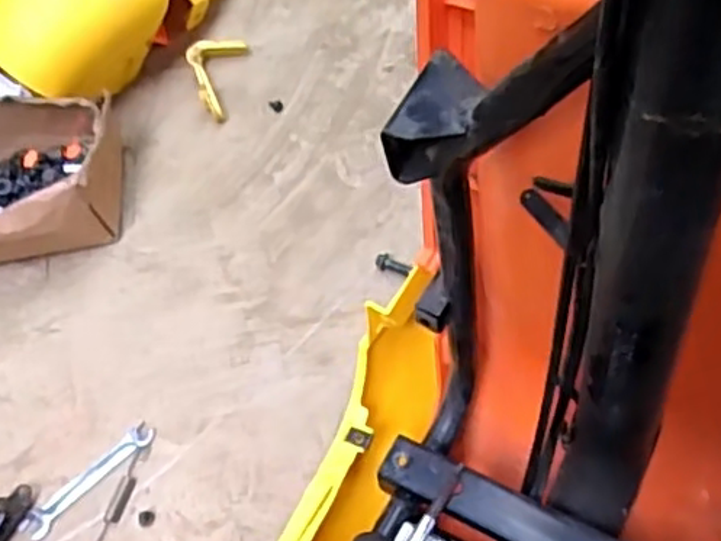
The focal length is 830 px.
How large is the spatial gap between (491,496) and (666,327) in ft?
0.573

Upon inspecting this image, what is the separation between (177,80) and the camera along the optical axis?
0.936 meters

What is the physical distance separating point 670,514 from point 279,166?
1.788 ft

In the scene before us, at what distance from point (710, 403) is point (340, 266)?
1.429 ft

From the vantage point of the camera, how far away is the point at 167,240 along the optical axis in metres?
0.848

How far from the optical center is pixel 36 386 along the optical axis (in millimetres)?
782

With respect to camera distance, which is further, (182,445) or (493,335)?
(182,445)

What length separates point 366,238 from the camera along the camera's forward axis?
0.838 meters

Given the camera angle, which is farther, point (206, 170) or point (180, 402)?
point (206, 170)

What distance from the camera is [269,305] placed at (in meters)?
0.806

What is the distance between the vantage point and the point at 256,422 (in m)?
0.754

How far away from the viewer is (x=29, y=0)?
0.837 meters

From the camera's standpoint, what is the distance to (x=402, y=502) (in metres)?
0.504

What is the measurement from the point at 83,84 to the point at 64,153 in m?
0.080

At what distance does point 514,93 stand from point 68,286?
2.072 ft

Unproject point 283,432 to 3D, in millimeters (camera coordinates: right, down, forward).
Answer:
(-70, 147, 749)

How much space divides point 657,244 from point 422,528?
239 millimetres

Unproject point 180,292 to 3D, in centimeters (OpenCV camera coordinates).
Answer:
(-17.7, 2.1, 81.9)

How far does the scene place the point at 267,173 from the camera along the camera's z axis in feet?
2.898

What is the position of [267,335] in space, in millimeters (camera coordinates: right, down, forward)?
(-89, 62, 791)

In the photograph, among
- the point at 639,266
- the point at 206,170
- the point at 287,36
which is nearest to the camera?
the point at 639,266

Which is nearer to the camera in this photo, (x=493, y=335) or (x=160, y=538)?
(x=493, y=335)

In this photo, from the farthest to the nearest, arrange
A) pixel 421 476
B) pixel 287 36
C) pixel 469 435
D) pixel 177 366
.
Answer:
pixel 287 36 → pixel 177 366 → pixel 469 435 → pixel 421 476
